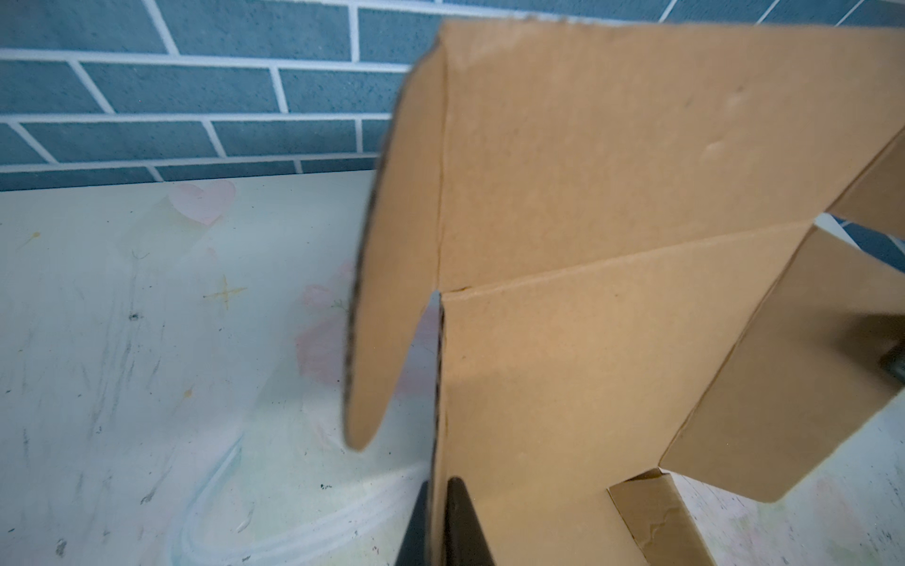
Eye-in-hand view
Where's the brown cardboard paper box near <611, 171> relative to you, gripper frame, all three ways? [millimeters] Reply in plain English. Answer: I'd say 41 mm to the right, 81 mm up and 18 mm forward.
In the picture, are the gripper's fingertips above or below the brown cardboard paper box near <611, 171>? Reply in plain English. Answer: The gripper's fingertips appear below the brown cardboard paper box near <611, 171> in the picture.
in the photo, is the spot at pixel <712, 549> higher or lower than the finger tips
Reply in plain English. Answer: The spot at pixel <712, 549> is lower in the photo.
